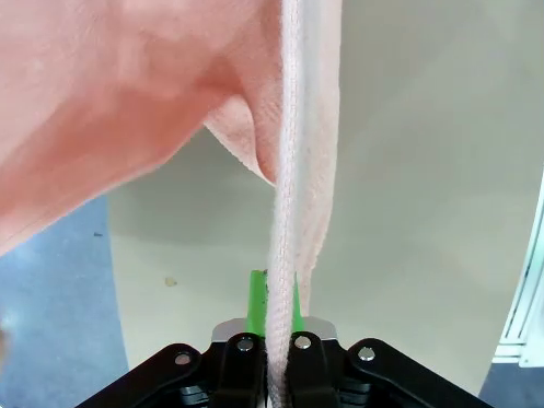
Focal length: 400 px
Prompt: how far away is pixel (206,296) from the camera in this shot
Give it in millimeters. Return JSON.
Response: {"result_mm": 562}

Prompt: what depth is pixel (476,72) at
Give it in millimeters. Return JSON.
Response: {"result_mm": 407}

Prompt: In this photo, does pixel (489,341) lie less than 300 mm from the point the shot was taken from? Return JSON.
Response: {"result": false}

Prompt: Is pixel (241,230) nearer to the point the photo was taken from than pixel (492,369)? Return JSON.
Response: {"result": true}

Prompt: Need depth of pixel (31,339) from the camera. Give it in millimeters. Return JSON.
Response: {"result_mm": 1971}

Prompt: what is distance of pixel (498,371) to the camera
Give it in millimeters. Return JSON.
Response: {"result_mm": 1553}

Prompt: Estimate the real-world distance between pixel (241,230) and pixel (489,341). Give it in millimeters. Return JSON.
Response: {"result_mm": 397}

